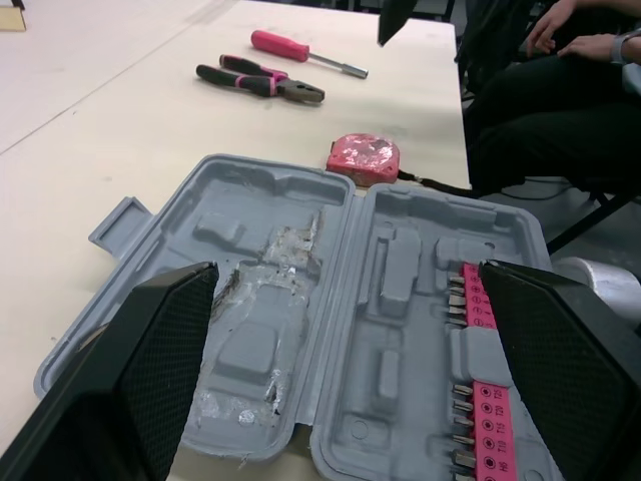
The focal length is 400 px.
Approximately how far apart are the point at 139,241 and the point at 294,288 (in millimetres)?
97

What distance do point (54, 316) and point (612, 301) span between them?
40.0cm

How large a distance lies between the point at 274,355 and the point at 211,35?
527 millimetres

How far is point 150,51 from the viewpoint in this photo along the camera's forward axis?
511mm

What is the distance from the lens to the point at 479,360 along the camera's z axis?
0.635 ft

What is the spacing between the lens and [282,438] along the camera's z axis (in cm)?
16.5

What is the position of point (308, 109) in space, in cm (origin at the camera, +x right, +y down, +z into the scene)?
(-1.0, -14.2, 41.7)

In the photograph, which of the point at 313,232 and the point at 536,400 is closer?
the point at 536,400

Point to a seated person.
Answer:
(546, 90)

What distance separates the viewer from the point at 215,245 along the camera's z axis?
25.2 centimetres

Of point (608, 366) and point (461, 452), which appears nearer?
point (608, 366)

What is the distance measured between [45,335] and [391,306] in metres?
0.188

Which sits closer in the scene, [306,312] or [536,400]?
[536,400]

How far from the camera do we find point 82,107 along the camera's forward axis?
1.301 feet

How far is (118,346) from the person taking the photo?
61 mm

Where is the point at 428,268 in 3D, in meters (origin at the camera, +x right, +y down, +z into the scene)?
(0.069, 0.015, 0.248)

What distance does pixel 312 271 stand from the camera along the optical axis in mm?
244

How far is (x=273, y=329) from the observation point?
0.216m
